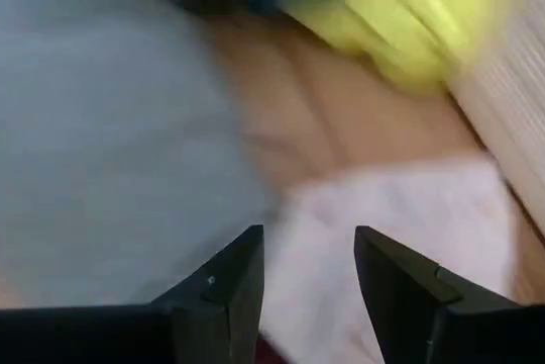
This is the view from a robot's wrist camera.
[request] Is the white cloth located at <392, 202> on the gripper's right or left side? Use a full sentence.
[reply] The white cloth located at <392, 202> is positioned to the gripper's right.
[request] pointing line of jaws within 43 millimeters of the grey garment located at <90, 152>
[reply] no
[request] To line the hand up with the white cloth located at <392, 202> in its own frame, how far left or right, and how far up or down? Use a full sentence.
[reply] In the tool frame, pointing the fingers straight at the white cloth located at <392, 202> calls for a shift of 0.052 meters to the right and 0.024 meters down.
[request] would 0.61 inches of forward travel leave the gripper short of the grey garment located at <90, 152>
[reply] yes
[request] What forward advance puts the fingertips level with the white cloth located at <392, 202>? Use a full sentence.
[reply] Along the gripper's pointing direction, the white cloth located at <392, 202> lies ahead of the fingertips by 0.083 meters.
